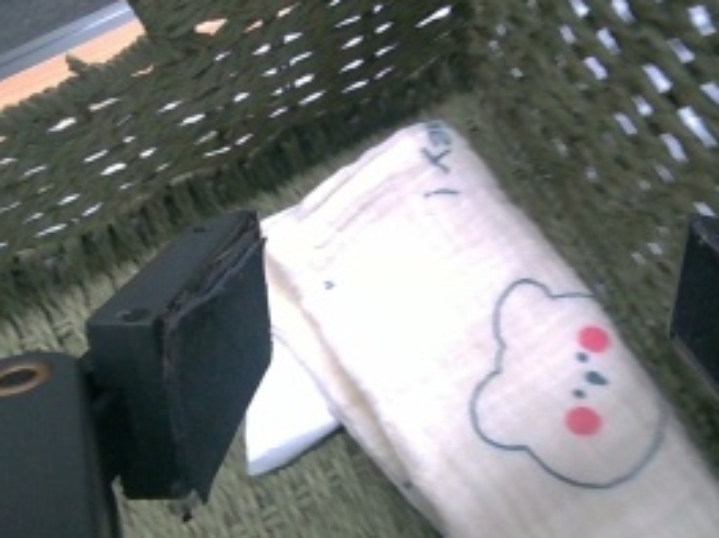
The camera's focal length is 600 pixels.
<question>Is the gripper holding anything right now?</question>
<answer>No, its jaws are open and nothing is gripped between them.</answer>
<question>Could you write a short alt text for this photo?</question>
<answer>An open black gripper reaches into a dark green woven basket holding a folded cream cloth printed with a cartoon animal face.</answer>
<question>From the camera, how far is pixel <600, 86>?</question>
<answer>13.6 centimetres</answer>
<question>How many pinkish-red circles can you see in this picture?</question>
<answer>There are two pinkish-red circles.</answer>
